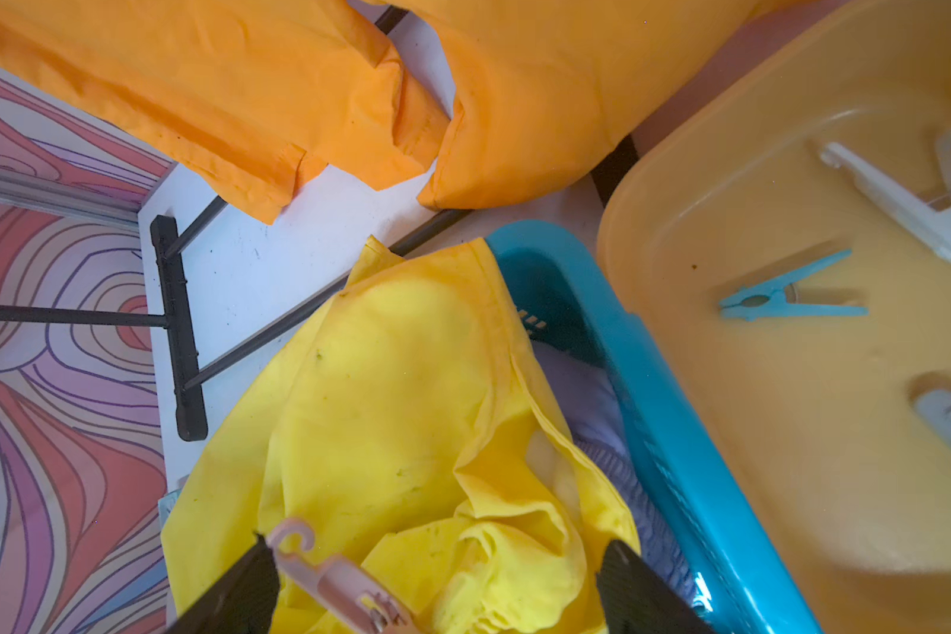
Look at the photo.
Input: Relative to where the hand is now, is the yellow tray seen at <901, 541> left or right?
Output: Right.
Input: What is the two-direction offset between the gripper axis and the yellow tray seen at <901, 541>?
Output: Right 211 millimetres; down 72 millimetres.
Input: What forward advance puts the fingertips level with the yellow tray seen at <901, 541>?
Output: Approx. 64 millimetres.
